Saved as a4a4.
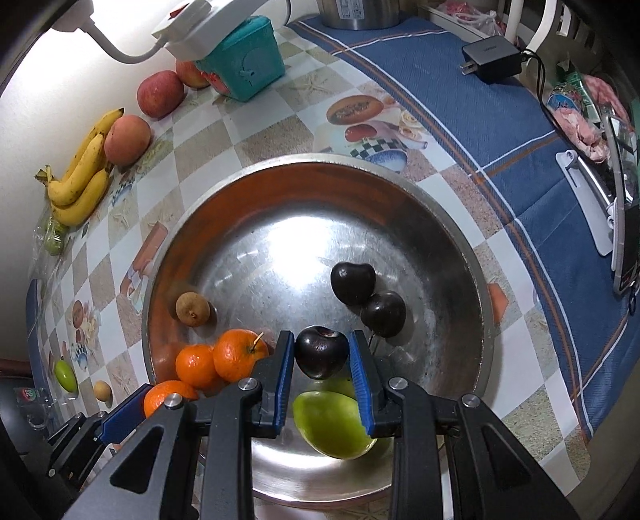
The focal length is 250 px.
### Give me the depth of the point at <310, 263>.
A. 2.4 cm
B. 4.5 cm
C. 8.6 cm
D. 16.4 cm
D

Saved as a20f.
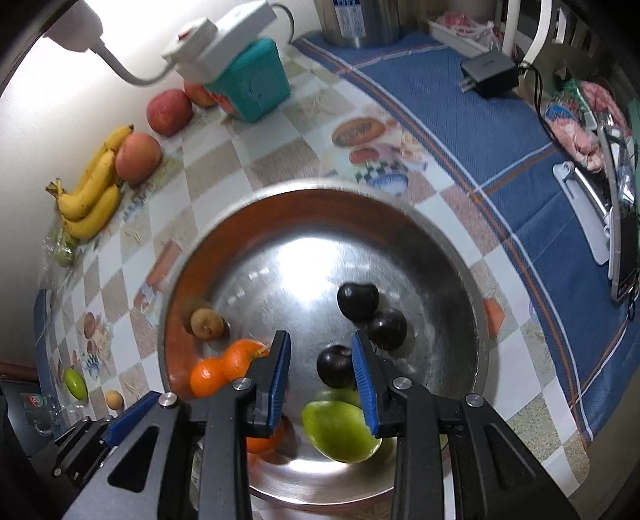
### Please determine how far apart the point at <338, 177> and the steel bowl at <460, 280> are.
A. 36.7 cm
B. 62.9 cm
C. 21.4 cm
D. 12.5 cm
D

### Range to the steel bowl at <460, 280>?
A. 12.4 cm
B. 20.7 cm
A

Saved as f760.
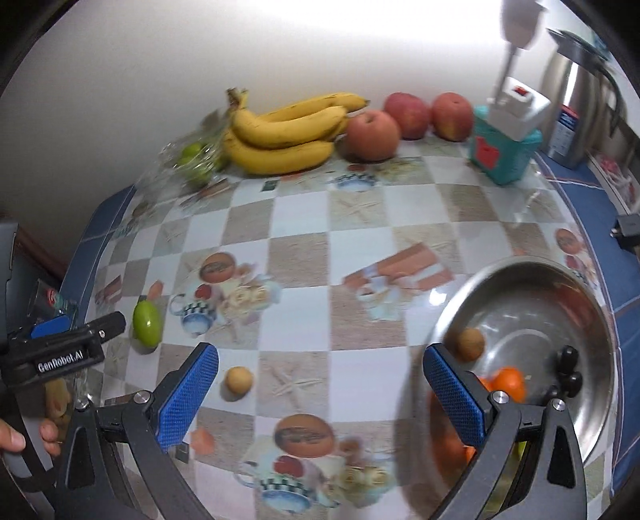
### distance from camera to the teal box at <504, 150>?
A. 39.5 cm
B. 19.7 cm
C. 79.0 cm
B

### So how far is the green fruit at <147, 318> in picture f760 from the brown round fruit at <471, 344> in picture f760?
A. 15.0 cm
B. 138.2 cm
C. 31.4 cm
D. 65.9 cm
C

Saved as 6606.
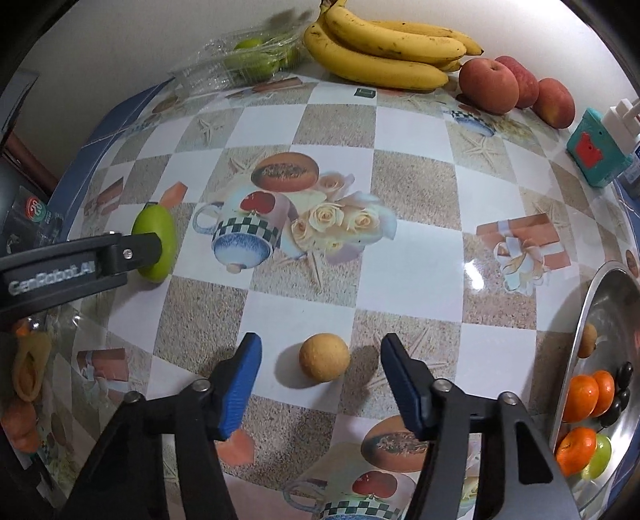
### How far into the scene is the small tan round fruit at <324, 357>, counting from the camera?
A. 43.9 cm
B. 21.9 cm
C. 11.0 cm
C

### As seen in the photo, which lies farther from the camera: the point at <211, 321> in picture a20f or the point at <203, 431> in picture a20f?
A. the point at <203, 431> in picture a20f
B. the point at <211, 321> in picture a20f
B

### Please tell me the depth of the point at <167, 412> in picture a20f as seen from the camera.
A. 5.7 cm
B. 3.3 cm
A

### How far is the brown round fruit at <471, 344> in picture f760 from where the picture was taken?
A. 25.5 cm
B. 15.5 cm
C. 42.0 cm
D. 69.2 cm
B

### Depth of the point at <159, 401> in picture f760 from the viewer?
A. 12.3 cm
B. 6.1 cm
B

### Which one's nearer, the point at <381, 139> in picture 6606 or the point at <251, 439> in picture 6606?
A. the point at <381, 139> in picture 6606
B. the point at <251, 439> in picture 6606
B

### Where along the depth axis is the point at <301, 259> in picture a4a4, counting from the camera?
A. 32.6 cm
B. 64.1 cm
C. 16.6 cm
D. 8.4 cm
C

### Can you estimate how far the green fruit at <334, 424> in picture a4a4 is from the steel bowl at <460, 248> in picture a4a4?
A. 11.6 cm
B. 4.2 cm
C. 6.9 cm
A

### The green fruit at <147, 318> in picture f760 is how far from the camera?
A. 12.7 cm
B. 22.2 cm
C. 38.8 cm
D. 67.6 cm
B

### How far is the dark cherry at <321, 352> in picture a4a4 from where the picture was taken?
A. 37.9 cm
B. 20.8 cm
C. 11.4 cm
C

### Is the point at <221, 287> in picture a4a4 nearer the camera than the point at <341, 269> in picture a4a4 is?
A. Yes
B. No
B

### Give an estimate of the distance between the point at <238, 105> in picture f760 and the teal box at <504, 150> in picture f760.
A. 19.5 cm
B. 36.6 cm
B

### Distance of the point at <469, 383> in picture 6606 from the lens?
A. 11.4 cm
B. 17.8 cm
A

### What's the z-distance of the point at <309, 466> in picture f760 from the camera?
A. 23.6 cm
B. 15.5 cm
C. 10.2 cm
B

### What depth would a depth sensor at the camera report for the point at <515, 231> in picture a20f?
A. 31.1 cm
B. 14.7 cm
B

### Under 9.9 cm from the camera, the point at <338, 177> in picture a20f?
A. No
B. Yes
A

